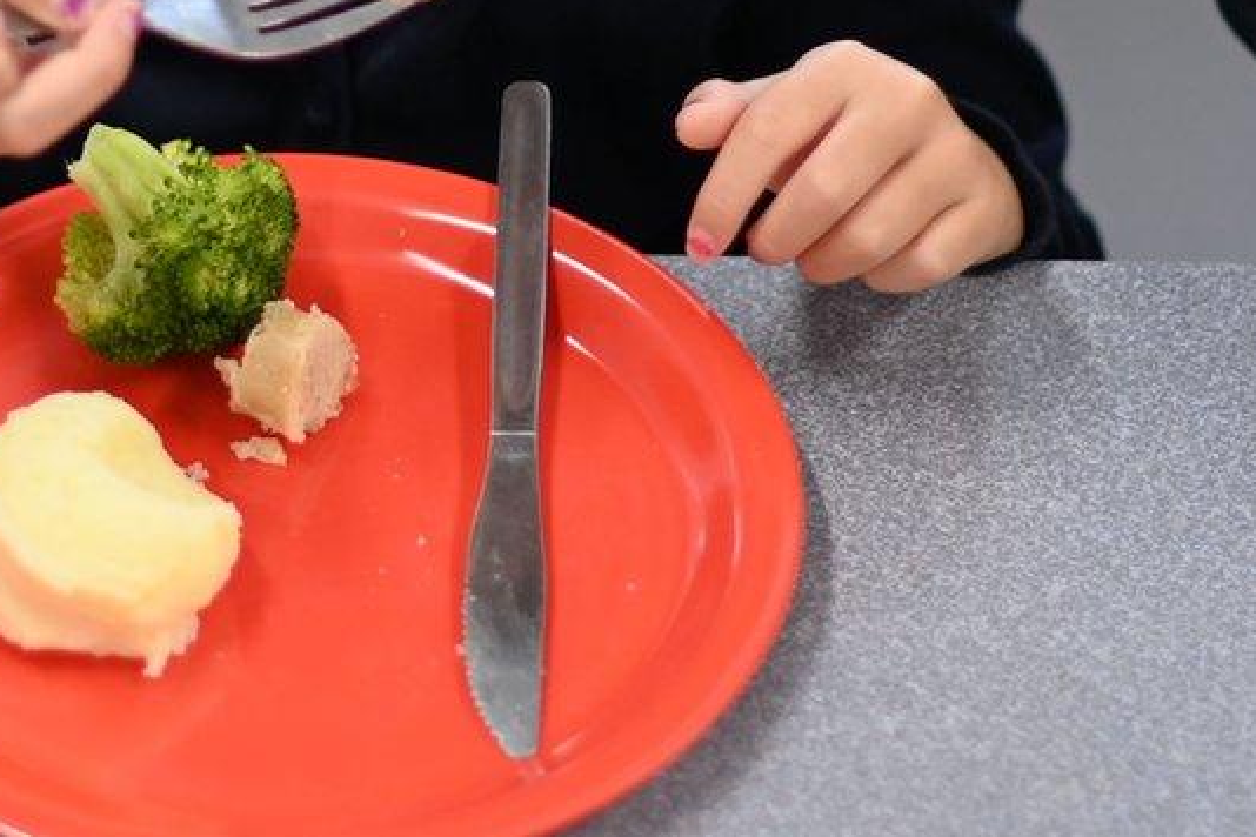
Q1. Could you estimate how far the spot at (1160, 574) is from the camera? A rough figure will do.
A1. It's roughly 760 millimeters from the lens.

Q2. Given the broccoli floret and the spot at (600, 55), return the one closer to the camera.
A2. The broccoli floret, I think.

Q3. Tell me if the metal fork is nearer to the camera than 1000 millimeters. Write 1 for yes and 0 for no.
A3. 1

Q4. What is the Euclidean distance between the broccoli floret at pixel (172, 248) and the metal fork at pixel (179, 12)? A rough figure will do.
A4. 59 millimeters

Q5. Let me check the distance from the spot at (845, 97) to the butter knife at pixel (513, 443). A rough figure will do.
A5. Best guess: 128 millimeters.

Q6. camera to the butter knife at pixel (513, 443) distance pls
A rough figure will do.
A6. It's roughly 778 millimeters from the lens.

Q7. Can you tell how far the spot at (379, 201) is from the camera? A rough figure will do.
A7. 859 millimeters, roughly.

